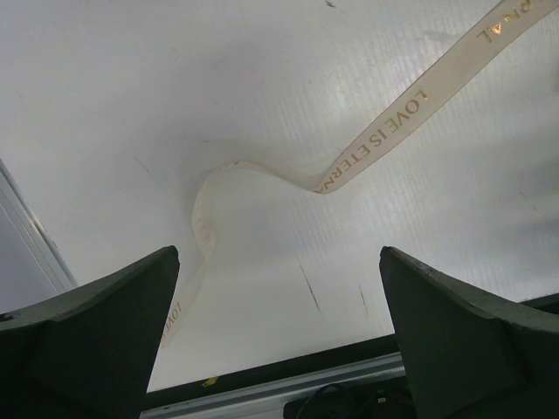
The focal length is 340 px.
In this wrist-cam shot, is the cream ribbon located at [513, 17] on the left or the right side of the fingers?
Hmm, right.

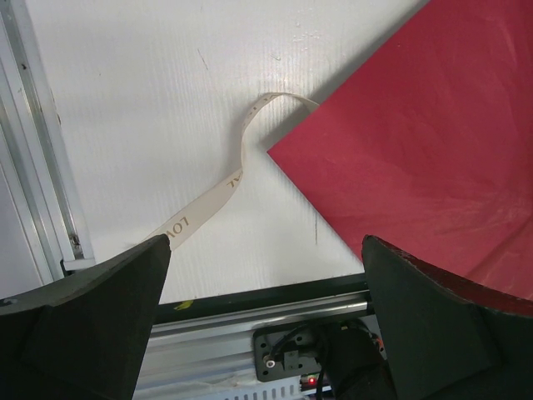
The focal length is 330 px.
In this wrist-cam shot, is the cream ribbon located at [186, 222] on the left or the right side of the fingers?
Hmm, left.

